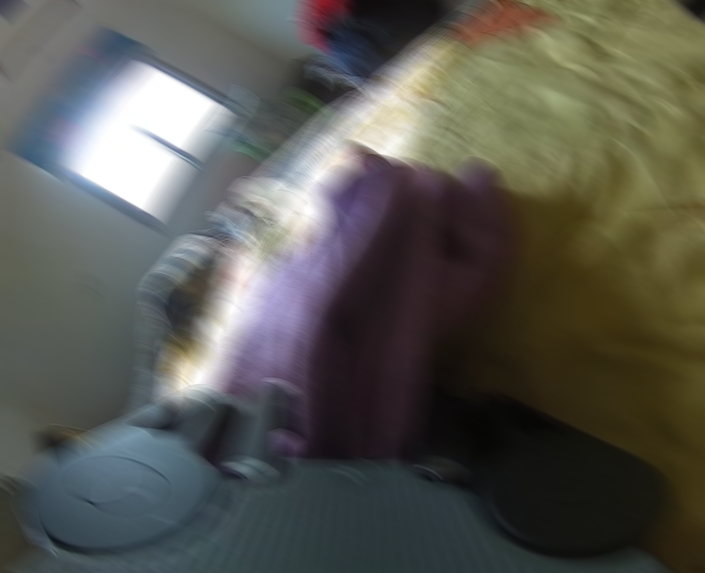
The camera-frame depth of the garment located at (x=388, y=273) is 97 millimetres.
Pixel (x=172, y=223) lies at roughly 2013 millimetres from the camera.
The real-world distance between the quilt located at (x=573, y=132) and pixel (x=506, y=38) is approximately 176 millimetres.
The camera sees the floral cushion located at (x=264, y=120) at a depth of 1916 millimetres.
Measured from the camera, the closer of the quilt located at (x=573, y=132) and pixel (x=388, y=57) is the quilt located at (x=573, y=132).
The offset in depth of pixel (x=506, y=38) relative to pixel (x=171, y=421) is 133 millimetres.
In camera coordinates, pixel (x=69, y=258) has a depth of 1642 millimetres.
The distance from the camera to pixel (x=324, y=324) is 90 millimetres.
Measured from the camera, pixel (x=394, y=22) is 875 millimetres away.
